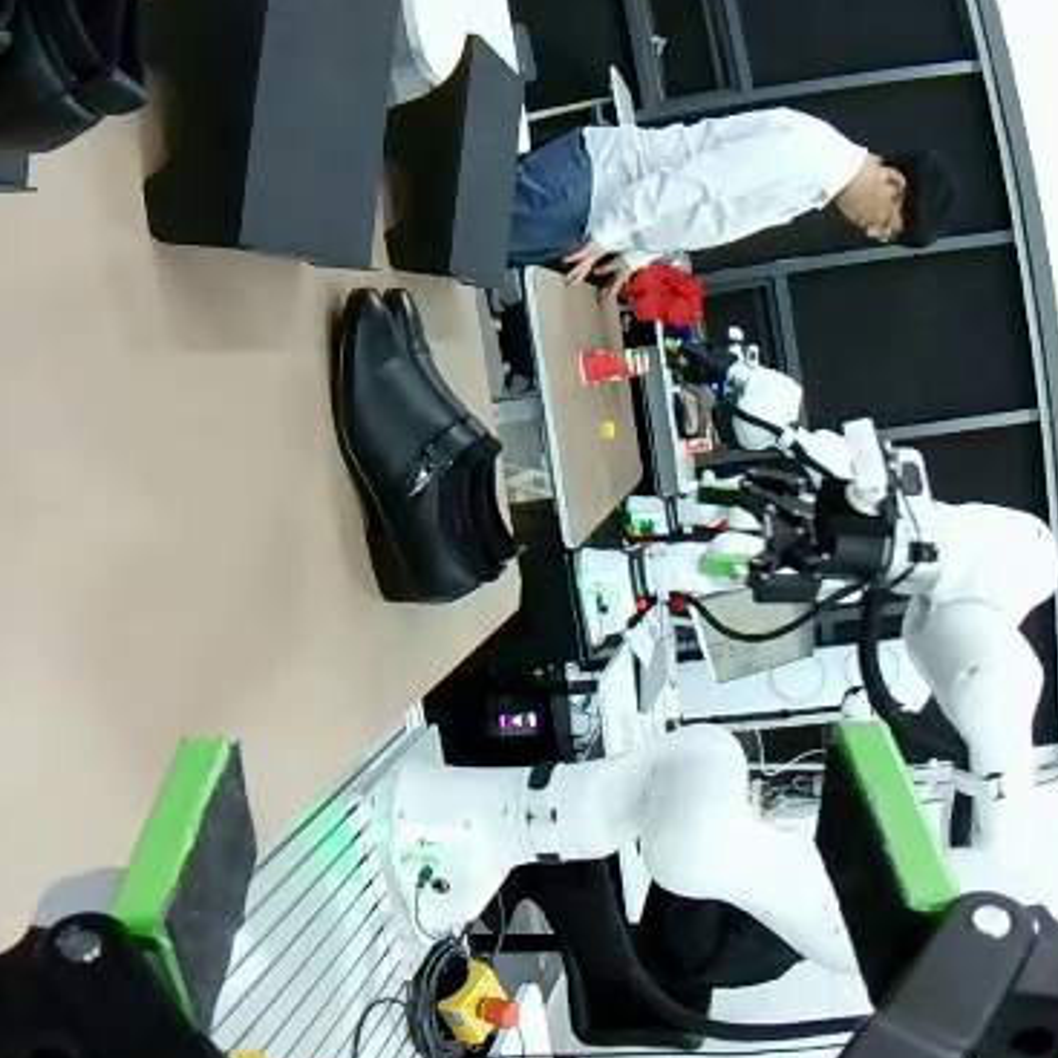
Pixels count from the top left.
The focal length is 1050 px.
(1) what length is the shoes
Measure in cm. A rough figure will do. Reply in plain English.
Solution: Maybe 27cm.
